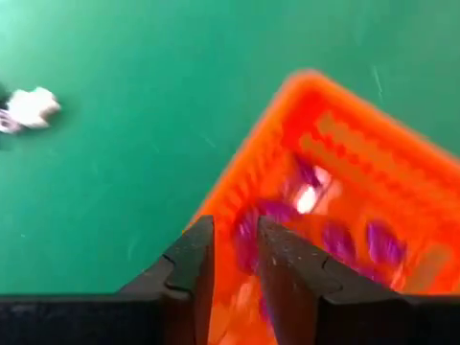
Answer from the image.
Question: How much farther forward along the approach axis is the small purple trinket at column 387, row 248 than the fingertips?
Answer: 39 mm

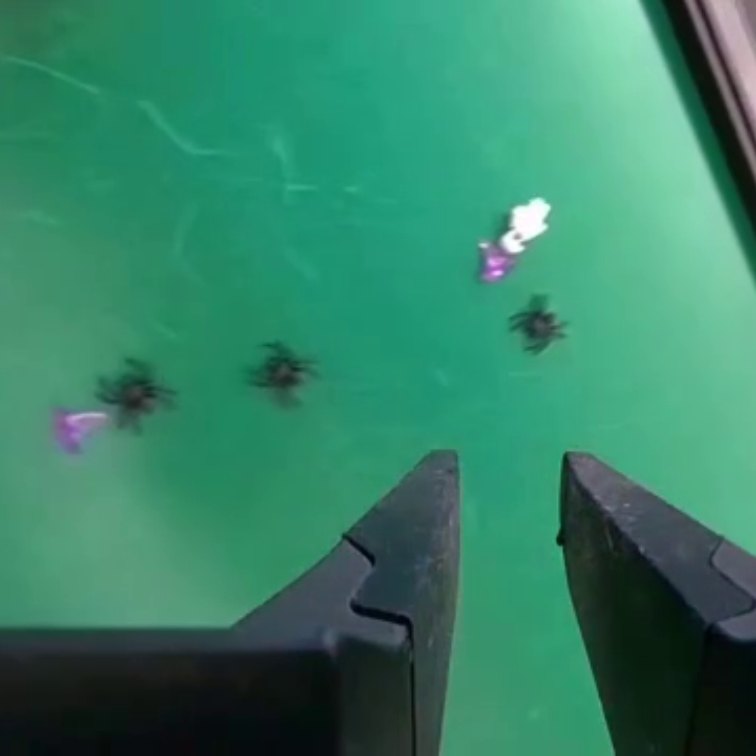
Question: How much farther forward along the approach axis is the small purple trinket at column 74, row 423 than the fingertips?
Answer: 181 mm

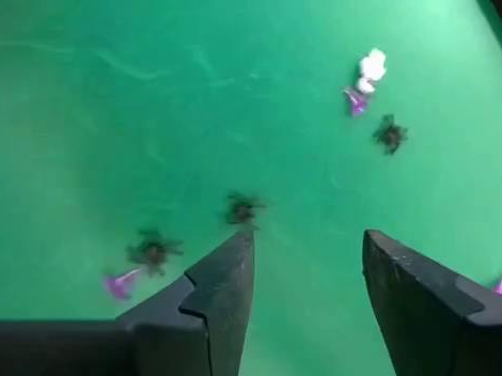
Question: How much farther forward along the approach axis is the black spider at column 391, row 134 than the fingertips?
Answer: 204 mm

